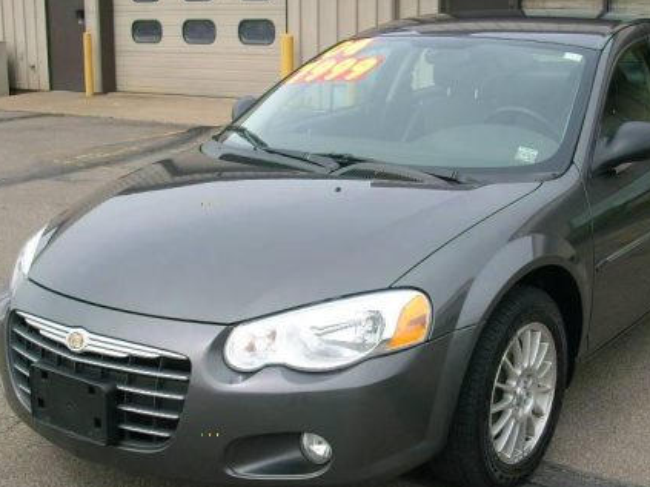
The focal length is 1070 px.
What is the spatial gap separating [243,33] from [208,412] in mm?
12652

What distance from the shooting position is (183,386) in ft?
10.1

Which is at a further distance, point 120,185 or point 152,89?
point 152,89

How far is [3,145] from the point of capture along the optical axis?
472 inches

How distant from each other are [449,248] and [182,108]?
11.8 meters

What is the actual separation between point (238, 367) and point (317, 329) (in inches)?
9.8

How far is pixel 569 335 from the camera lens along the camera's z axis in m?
3.97

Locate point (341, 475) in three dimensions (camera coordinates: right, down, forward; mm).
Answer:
(49, 671, 3089)

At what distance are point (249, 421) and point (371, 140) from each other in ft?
5.31

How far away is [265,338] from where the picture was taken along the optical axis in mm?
3086

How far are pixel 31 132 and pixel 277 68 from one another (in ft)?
11.8

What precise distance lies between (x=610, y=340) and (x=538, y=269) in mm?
791

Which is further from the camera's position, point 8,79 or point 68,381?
point 8,79

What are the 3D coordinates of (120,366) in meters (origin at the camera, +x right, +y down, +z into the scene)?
(-0.60, 0.36, 3.18)

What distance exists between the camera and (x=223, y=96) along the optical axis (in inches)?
613

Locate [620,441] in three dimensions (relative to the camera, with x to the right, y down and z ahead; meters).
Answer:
(1.12, 0.75, 4.00)

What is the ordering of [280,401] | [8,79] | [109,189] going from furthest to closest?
[8,79] > [109,189] > [280,401]

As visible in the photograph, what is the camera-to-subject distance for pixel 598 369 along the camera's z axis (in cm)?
476

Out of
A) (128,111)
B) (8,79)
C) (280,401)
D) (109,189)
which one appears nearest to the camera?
(280,401)

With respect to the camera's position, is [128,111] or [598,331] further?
[128,111]

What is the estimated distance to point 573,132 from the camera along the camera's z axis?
4.08 m

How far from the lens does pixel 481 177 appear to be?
3.91 meters

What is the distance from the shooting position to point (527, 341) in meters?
3.57
